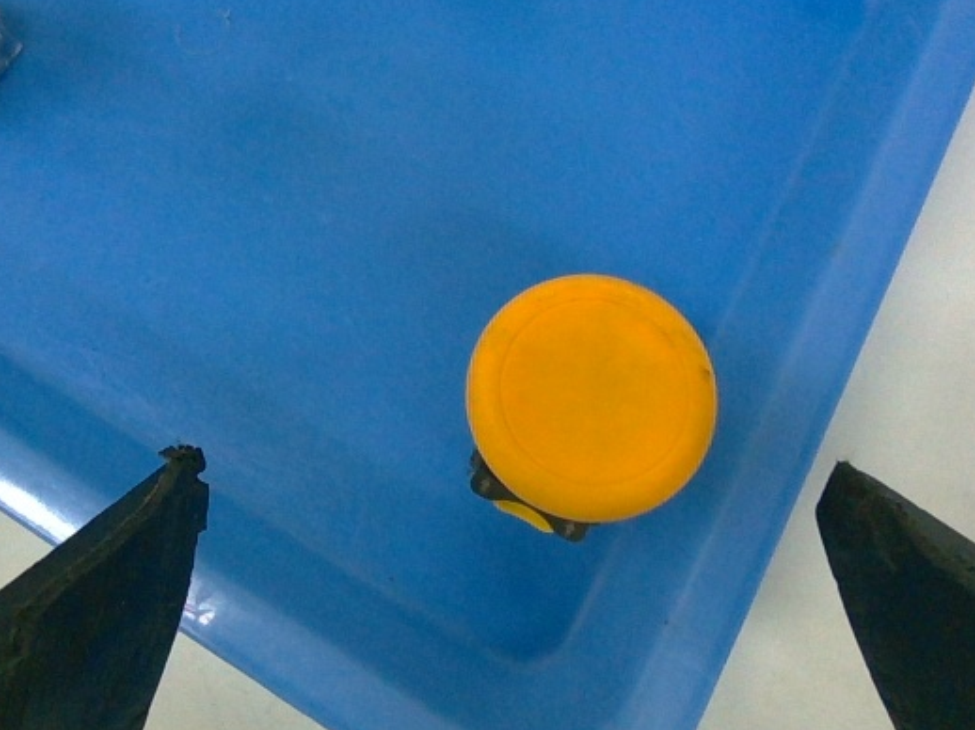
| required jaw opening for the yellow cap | 3.9 cm |
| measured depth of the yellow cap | 11.5 cm |
